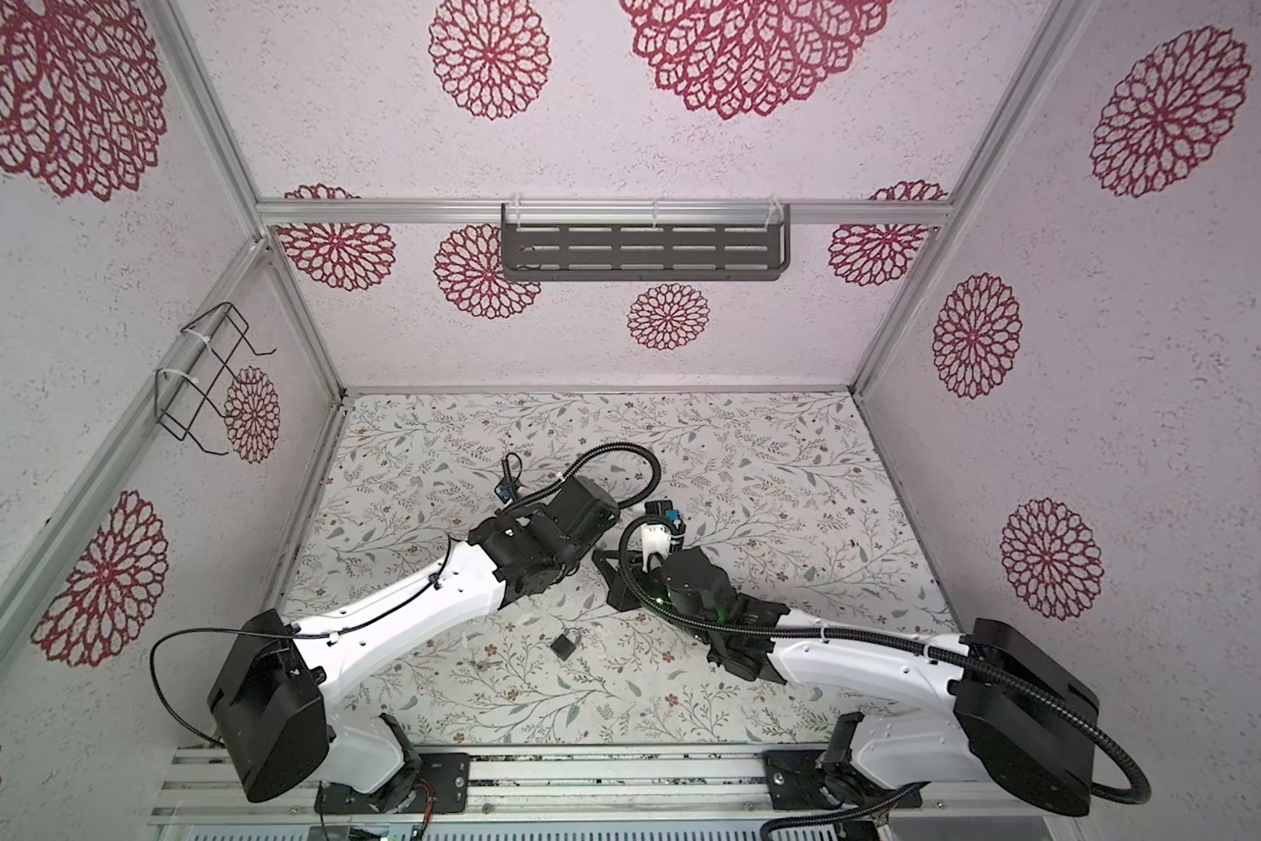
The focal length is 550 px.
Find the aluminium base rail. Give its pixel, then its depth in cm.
(513, 784), 76.7 cm
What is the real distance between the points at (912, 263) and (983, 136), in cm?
23.0
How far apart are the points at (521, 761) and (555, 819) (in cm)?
8.6
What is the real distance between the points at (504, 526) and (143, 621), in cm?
53.6
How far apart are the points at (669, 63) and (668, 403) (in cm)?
63.2
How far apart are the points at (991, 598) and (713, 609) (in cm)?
59.7
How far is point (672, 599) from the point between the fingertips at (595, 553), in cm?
19.0
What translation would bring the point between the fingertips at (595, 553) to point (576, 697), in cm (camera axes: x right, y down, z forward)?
-2.7, 22.1, 2.5
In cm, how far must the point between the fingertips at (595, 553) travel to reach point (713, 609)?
22.9
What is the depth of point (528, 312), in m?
1.132
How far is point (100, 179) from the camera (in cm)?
65.3
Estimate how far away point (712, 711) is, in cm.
81.6
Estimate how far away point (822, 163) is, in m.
0.903
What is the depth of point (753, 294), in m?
1.105
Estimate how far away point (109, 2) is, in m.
0.671
